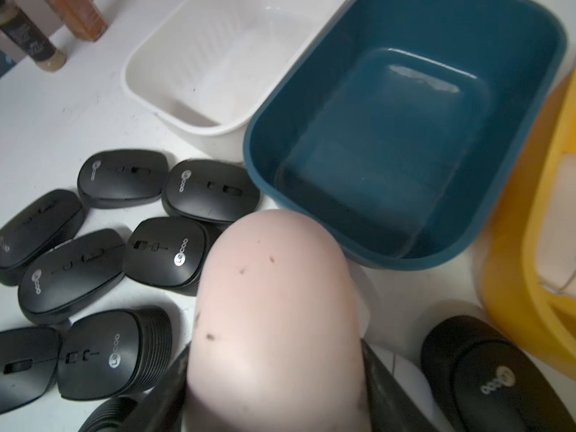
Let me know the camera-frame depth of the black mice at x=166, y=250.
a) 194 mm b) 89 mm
a) 194 mm
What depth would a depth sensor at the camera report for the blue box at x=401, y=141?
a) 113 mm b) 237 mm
b) 237 mm
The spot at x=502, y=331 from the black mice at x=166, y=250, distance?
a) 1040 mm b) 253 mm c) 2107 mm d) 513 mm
b) 253 mm
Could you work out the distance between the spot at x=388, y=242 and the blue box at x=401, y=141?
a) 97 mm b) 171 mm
a) 97 mm
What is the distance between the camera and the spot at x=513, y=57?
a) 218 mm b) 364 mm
a) 218 mm
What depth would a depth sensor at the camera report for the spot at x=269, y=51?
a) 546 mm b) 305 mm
b) 305 mm
